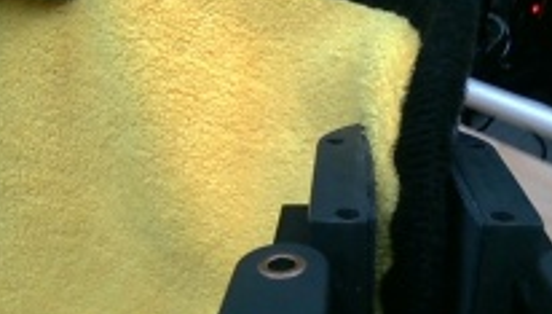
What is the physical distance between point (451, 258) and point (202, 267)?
69 millimetres

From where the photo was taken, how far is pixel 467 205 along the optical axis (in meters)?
0.075

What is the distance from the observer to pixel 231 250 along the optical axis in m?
0.129

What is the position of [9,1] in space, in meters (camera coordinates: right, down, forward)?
(-0.071, -0.042, 0.167)

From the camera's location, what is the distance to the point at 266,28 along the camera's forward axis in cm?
13.1

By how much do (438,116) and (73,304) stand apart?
115mm

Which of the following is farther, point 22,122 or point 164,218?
point 22,122

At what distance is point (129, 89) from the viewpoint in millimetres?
154

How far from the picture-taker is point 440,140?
0.284ft

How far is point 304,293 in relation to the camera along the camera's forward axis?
6.1cm

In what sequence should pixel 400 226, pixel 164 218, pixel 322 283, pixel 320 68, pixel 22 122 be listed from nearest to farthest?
1. pixel 322 283
2. pixel 400 226
3. pixel 320 68
4. pixel 164 218
5. pixel 22 122

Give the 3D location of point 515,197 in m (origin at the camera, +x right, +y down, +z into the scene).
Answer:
(0.033, 0.006, 0.077)

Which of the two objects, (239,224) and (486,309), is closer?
(486,309)

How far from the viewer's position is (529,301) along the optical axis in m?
0.065

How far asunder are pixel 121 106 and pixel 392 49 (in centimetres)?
7.9

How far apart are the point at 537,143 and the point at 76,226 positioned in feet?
5.848

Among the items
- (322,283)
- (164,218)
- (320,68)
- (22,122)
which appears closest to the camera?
(322,283)

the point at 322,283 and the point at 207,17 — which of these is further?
the point at 207,17

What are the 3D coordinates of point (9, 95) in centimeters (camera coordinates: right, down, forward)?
(-7.1, -1.7, 16.7)

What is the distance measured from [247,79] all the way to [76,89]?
0.175 feet

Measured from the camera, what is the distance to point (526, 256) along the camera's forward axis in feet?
0.227

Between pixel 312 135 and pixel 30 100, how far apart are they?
0.087 meters

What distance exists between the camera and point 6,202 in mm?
164
